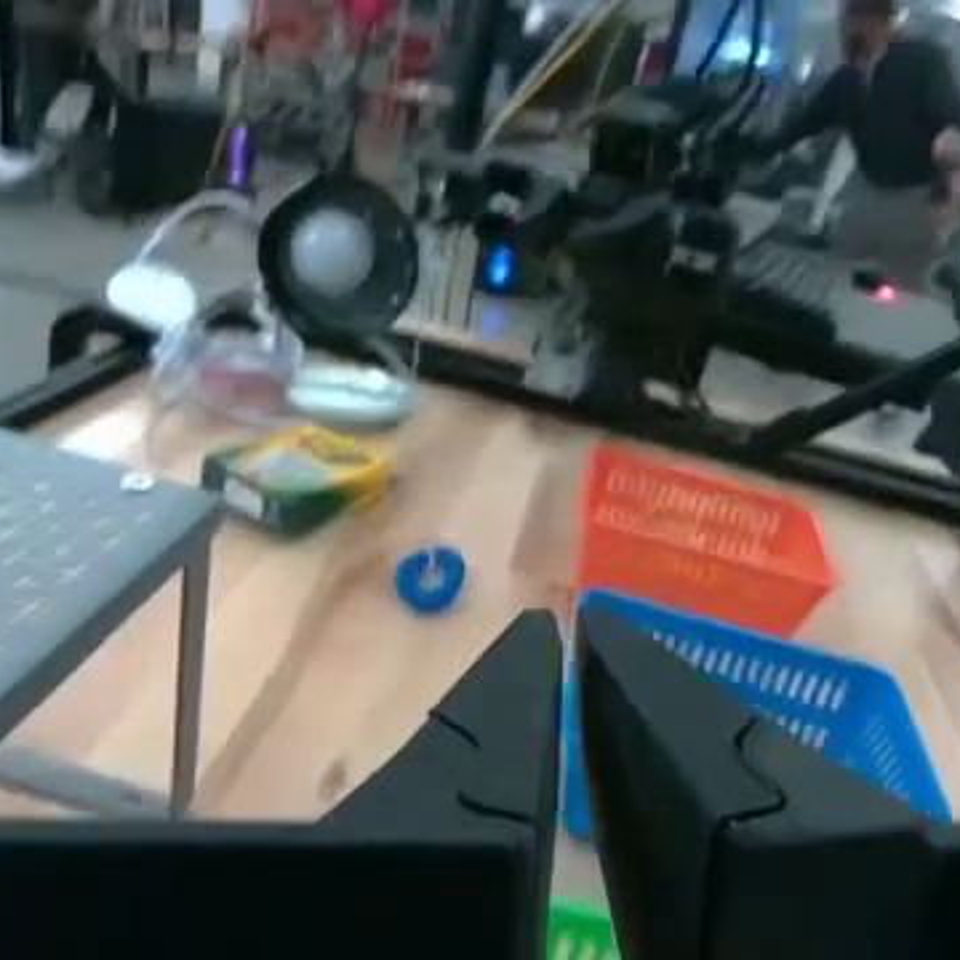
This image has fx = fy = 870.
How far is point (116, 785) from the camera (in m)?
0.314
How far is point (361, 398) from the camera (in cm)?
66.5
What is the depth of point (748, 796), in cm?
6.1
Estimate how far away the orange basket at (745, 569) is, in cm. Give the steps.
Actual span ≈ 14.9 cm
Edge pixels: (583, 516), (830, 570)
Apparent span = √((830 - 583)² + (570 - 516)²) = 253 px
Depth = focal length × actual span / apparent span = 870 × 14.9 / 253 = 51.2 cm
